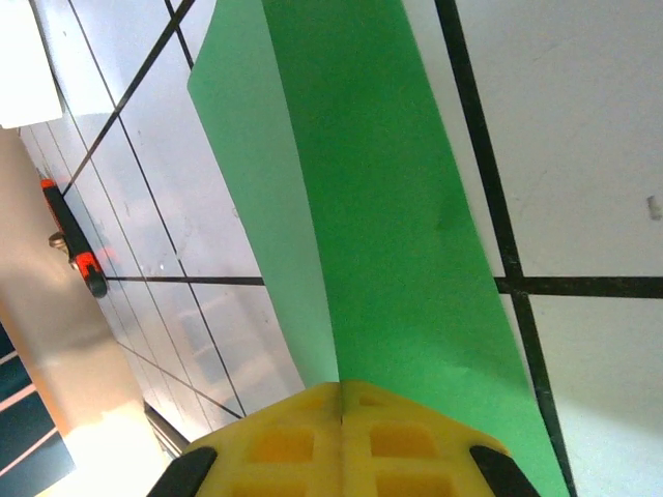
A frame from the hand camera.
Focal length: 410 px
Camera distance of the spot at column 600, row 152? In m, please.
That's 0.064 m.
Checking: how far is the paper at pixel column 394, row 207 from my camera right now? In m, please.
It's about 0.090 m away.
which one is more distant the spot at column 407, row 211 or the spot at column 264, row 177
It would be the spot at column 264, row 177.
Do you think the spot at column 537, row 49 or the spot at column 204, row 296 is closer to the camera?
Going with the spot at column 537, row 49.
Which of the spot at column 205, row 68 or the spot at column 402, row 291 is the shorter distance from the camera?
The spot at column 402, row 291 is in front.
